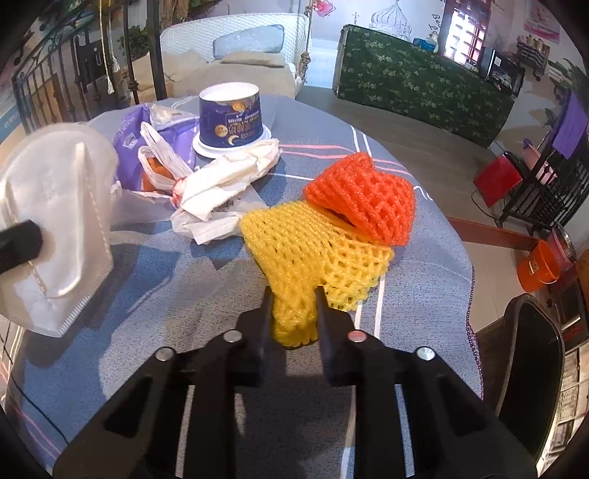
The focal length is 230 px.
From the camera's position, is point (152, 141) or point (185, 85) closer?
point (152, 141)

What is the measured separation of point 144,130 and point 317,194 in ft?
0.562

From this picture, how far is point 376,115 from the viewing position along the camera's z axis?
1.568 meters

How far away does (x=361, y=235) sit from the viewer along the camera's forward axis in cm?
13.8

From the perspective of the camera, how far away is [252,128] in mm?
216

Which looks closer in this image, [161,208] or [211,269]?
[211,269]

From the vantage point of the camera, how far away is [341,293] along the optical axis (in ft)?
0.409

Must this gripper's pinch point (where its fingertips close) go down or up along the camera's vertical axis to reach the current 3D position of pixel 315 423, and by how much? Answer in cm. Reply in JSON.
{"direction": "down", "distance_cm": 6.0}

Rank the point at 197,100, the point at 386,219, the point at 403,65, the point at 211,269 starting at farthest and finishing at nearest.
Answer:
the point at 403,65, the point at 197,100, the point at 211,269, the point at 386,219

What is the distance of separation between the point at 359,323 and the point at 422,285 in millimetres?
56

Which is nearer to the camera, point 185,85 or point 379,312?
point 379,312

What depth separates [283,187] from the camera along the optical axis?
0.202 m

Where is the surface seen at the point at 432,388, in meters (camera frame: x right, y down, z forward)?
(0.041, 0.045, 0.048)

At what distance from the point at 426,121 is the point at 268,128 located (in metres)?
2.130

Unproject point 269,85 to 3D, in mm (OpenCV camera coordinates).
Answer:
(-134, -775, 952)

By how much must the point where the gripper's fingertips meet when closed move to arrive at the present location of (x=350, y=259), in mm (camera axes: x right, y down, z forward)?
(31, -25, 1)

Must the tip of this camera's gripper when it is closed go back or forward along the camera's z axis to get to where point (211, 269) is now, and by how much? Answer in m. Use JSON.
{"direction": "forward", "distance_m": 0.024}

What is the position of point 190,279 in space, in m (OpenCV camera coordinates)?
(-0.075, 0.028, 0.147)

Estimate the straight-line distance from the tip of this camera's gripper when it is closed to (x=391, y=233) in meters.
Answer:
0.072

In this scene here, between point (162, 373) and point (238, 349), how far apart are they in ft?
0.095

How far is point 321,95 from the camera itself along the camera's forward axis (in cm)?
174.1

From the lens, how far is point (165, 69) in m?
0.991

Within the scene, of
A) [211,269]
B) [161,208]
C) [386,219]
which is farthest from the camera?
[161,208]

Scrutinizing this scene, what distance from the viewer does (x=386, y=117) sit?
61.87 inches

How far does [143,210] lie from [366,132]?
1489 millimetres

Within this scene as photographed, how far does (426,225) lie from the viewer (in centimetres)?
17.7

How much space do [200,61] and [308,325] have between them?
170.3 centimetres
